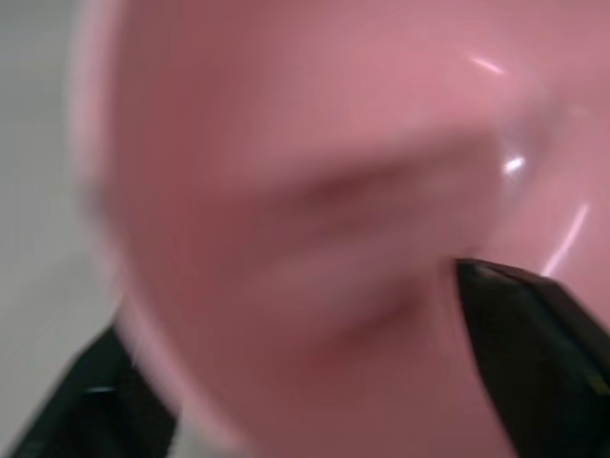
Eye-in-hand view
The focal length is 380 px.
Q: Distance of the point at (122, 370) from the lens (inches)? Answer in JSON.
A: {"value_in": 2.6}
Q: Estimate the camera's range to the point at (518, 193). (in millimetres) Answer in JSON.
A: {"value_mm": 127}
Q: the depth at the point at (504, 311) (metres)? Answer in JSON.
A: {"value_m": 0.077}
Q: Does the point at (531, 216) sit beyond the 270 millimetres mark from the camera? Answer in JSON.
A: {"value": false}
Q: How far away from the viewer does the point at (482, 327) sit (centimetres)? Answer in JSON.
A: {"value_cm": 8.6}
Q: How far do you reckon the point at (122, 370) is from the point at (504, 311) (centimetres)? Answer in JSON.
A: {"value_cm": 7.5}
